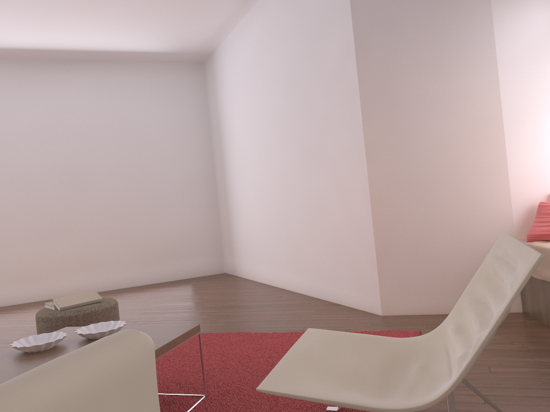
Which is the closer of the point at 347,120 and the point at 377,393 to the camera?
the point at 377,393

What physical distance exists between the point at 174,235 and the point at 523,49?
5.12 m

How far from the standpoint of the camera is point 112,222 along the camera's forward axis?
674 centimetres

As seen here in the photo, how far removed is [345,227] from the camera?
4.14 metres

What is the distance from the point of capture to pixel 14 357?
85.7 inches

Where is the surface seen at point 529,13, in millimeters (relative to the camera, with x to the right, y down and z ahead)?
(1834, -1390, 3428)

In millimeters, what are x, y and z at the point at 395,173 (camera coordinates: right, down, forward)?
(937, -257, 3701)

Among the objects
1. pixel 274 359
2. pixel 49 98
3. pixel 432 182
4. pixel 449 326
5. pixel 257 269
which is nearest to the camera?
pixel 449 326

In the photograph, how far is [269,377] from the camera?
63.3 inches

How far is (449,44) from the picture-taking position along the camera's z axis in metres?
3.55

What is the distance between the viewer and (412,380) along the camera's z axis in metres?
1.70

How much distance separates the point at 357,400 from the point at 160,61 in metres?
6.49

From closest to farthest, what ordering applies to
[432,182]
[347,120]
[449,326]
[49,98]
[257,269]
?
[449,326] < [432,182] < [347,120] < [257,269] < [49,98]

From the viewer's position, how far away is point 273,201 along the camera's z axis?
5.46 meters

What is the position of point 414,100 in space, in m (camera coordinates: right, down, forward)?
(1.07, -0.81, 3.64)

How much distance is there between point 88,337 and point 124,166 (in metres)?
4.82

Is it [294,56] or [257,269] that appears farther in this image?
[257,269]

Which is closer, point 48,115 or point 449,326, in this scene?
point 449,326

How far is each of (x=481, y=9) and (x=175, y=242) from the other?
16.6ft

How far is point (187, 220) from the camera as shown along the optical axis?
7.12 m

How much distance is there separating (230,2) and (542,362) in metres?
4.55

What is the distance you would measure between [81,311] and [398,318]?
2386mm

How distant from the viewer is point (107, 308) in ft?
12.1
